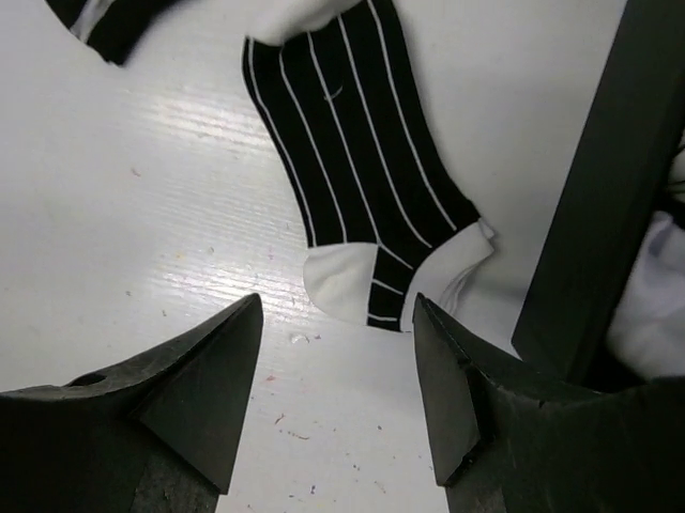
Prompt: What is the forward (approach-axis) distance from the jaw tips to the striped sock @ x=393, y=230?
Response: 71 millimetres.

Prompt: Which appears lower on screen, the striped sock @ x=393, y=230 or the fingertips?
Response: The fingertips.

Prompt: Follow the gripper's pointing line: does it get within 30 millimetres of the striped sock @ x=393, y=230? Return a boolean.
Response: False

